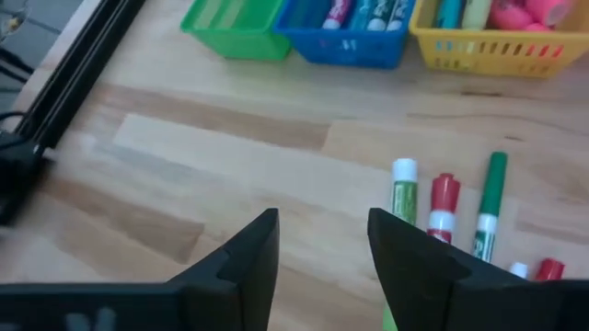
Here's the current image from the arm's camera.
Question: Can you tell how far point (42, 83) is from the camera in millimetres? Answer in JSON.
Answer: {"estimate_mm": 480}

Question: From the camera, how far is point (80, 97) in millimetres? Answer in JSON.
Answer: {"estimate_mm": 422}

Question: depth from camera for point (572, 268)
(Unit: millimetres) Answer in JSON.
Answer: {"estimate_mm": 178}

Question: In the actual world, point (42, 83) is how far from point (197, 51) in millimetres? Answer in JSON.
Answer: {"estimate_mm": 304}

